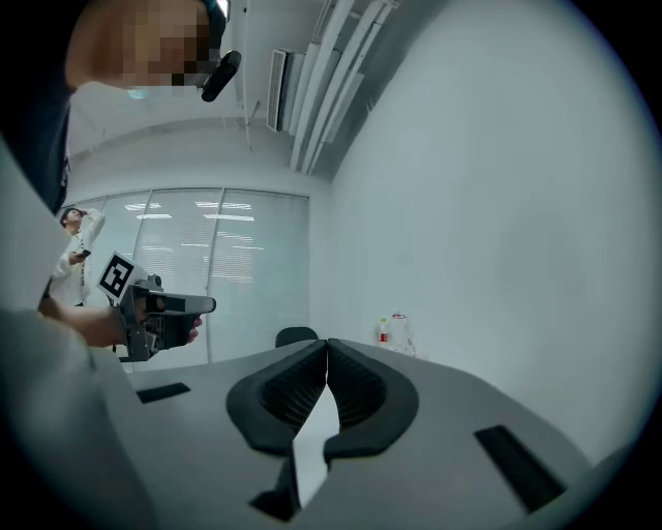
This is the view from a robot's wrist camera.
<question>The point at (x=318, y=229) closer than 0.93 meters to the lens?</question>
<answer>nope</answer>
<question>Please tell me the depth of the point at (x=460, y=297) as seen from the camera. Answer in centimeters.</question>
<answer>The depth is 46.4 centimeters.</answer>
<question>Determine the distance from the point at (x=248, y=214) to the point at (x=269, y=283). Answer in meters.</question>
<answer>Estimated: 0.863 meters.</answer>
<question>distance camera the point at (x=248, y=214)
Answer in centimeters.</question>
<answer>171.4 centimeters or so.</answer>
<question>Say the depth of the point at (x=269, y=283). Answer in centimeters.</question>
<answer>Looks like 164.6 centimeters.</answer>
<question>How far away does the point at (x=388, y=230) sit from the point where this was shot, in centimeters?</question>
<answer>It's about 89.8 centimeters away.</answer>
